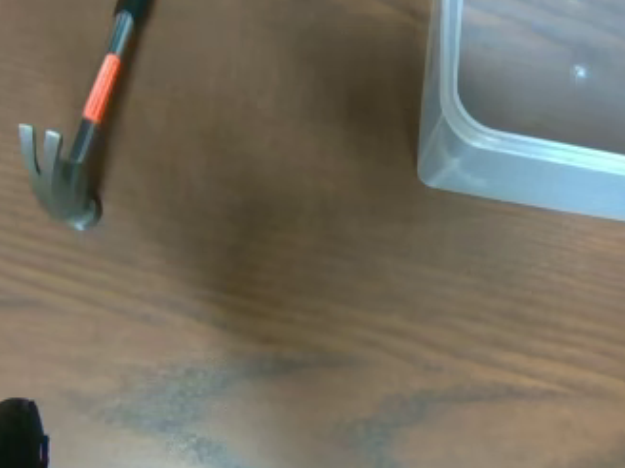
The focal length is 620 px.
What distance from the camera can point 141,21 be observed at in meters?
0.32

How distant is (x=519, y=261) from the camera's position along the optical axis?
1.008ft

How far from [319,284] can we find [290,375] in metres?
0.04

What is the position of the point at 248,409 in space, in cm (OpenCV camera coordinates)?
(-2.8, 7.9, 28.6)

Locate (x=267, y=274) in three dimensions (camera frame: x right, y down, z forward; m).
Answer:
(-0.021, 0.019, 0.299)

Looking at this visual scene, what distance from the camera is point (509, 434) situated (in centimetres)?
28.9

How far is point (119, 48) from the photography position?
0.29 meters

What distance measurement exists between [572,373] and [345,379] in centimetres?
11.1

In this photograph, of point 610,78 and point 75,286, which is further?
point 610,78

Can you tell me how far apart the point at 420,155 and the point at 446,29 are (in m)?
0.09

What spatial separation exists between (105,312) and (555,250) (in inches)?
8.70

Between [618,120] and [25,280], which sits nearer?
[25,280]

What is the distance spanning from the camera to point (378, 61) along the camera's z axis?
326 millimetres

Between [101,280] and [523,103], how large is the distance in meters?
0.23

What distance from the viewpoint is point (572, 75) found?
331 millimetres

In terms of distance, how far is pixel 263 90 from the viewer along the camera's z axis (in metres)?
0.32

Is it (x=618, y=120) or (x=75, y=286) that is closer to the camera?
(x=75, y=286)

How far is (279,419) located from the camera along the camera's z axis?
0.29 meters

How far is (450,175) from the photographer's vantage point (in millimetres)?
277

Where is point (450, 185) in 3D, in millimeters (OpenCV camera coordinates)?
(67, -24, 296)

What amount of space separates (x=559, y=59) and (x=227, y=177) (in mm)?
193
